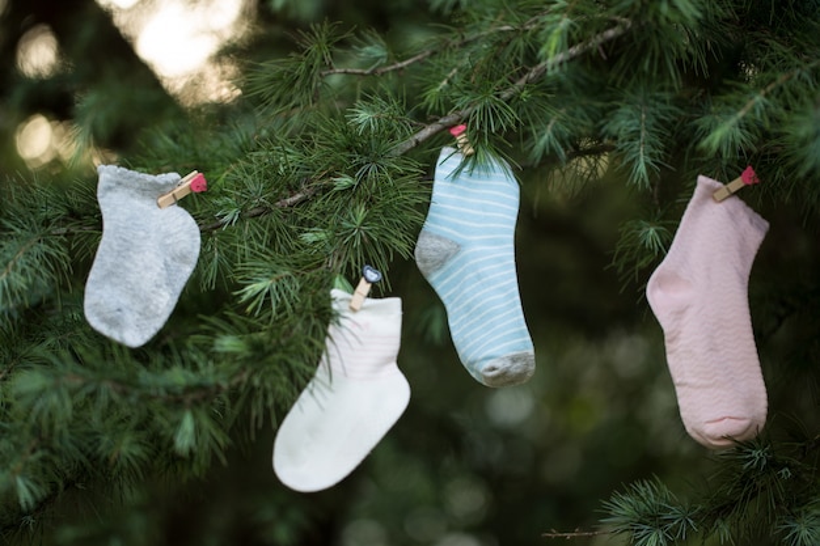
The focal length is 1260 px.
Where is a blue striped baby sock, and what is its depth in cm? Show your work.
Location: (478, 269)
Edge pixels: (452, 148), (499, 384)
Size in the image = sqrt((499 - 452)^2 + (384 - 148)^2) = 241 px
Physical size ≈ 12.8 cm
Depth = focal length * physical size / size in the image = 1260 * 12.8 / 241 = 66.9 cm
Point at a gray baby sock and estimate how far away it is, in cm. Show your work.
Location: (138, 255)
Edge pixels: (129, 346), (146, 174)
Size in the image = sqrt((146 - 129)^2 + (346 - 174)^2) = 173 px
Physical size ≈ 8.5 cm
Depth = focal length * physical size / size in the image = 1260 * 8.5 / 173 = 61.9 cm
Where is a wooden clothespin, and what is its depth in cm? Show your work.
Location: (184, 189)
Edge pixels: (157, 204), (203, 177)
Size in the image = sqrt((203 - 157)^2 + (204 - 177)^2) = 53 px
Physical size ≈ 2.7 cm
Depth = focal length * physical size / size in the image = 1260 * 2.7 / 53 = 64.2 cm
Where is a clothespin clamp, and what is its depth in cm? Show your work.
Location: (736, 183)
Edge pixels: (714, 198), (753, 173)
Size in the image = sqrt((753 - 714)^2 + (198 - 173)^2) = 46 px
Physical size ≈ 2.5 cm
Depth = focal length * physical size / size in the image = 1260 * 2.5 / 46 = 68.5 cm
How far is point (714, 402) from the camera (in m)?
0.643
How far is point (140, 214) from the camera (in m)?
0.629
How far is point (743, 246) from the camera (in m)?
0.677
